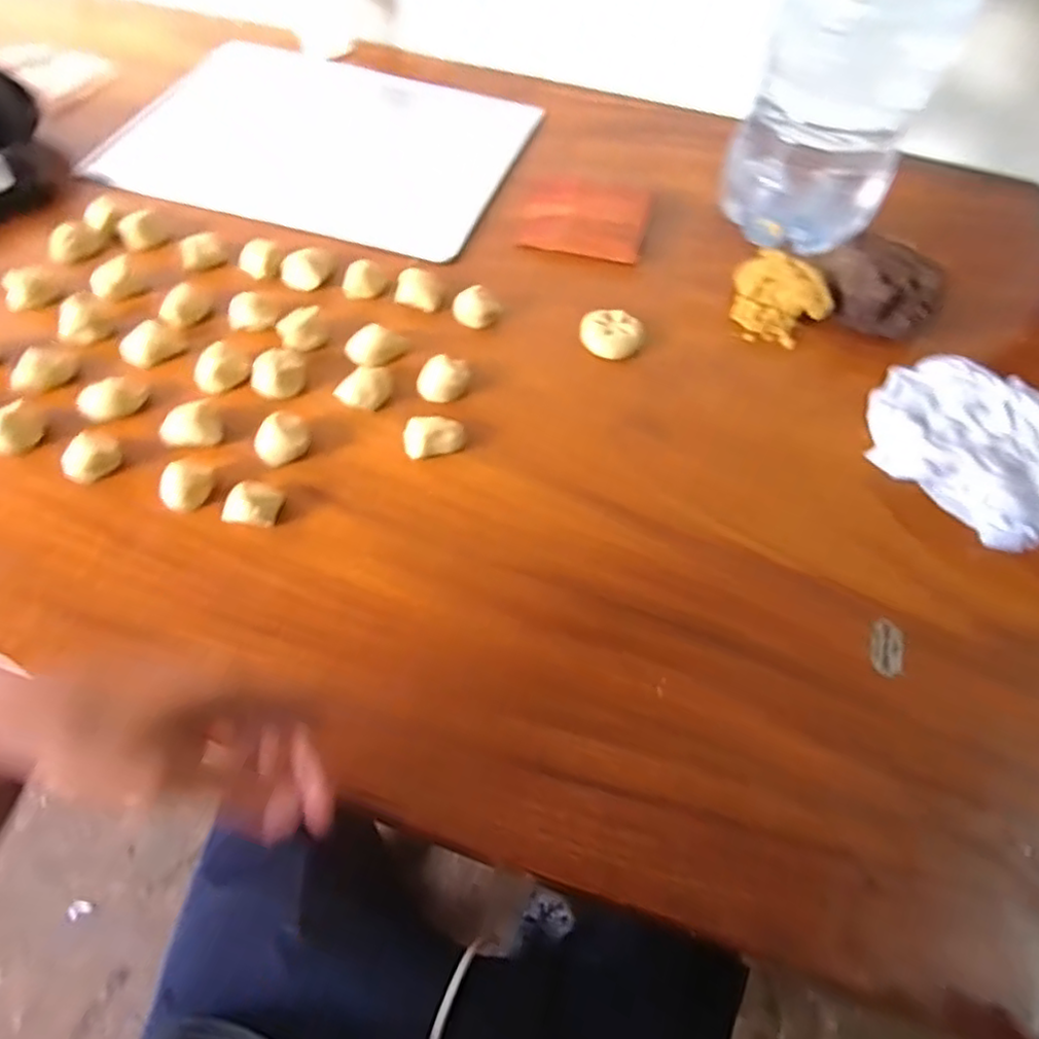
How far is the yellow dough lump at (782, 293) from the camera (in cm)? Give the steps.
Opposite edges: (731, 302), (835, 302)
Actual span ≈ 10.0 cm
Span in the image = 835 - 731 = 104 px
Focal length ≈ 650 px
Depth = focal length × actual span / span in the image = 650 × 10.0 / 104 = 62.5 cm
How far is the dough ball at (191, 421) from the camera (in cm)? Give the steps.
Opposite edges: (158, 431), (224, 431)
Actual span ≈ 5.4 cm
Span in the image = 224 - 158 = 66 px
Depth = focal length × actual span / span in the image = 650 × 5.4 / 66 = 53.2 cm
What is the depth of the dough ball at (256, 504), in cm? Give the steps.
Opposite edges: (223, 504), (284, 504)
Actual span ≈ 4.6 cm
Span in the image = 284 - 223 = 61 px
Depth = focal length × actual span / span in the image = 650 × 4.6 / 61 = 49.0 cm
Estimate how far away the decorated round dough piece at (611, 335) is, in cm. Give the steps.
Opposite edges: (578, 335), (644, 335)
Actual span ≈ 6.2 cm
Span in the image = 644 - 578 = 66 px
Depth = focal length × actual span / span in the image = 650 × 6.2 / 66 = 61.1 cm
